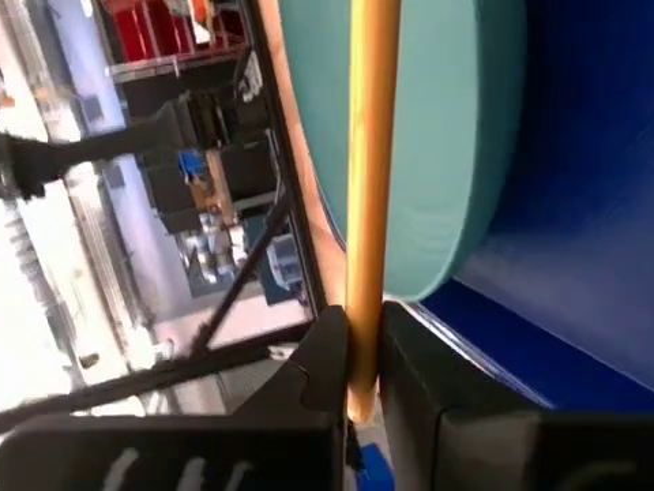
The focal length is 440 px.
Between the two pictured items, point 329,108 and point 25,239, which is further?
point 25,239

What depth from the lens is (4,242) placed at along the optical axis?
280.5 centimetres

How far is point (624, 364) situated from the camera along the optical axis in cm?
13.2

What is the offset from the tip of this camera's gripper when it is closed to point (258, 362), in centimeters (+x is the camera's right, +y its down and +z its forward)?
(-11.1, 15.6, 54.4)

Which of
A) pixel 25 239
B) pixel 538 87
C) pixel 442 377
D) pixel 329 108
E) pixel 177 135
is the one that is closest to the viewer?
pixel 442 377

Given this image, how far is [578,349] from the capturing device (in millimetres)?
148

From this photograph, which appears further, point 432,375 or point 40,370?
point 40,370

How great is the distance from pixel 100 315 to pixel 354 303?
133.34 inches

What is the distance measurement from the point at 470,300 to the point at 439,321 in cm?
1.7

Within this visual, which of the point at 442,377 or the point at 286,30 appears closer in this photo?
the point at 442,377

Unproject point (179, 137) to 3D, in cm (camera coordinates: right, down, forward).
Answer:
(-21.5, -15.7, 62.9)

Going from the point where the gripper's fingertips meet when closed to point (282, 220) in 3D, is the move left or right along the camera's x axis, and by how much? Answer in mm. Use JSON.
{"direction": "left", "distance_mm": 75}

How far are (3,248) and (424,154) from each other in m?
3.40

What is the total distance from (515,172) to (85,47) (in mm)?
3502

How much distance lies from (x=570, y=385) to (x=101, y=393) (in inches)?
24.26

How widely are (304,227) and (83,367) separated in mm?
3134

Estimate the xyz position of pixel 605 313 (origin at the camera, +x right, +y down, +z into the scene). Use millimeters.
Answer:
(84, 20, 133)

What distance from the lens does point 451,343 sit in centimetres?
18.8

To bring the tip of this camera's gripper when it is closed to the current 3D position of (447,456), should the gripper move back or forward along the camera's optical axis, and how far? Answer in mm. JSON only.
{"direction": "back", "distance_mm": 55}

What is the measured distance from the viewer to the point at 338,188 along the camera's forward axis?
29.0cm

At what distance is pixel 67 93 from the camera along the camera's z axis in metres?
2.91

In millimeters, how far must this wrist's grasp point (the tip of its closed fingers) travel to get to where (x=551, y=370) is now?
82

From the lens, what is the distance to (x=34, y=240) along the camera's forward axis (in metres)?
2.86

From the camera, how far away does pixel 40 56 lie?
2835 millimetres

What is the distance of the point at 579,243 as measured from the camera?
136mm

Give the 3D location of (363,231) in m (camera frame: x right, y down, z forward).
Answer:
(0.008, -0.003, 0.096)

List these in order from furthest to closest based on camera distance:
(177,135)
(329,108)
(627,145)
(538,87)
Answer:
(177,135) → (329,108) → (538,87) → (627,145)
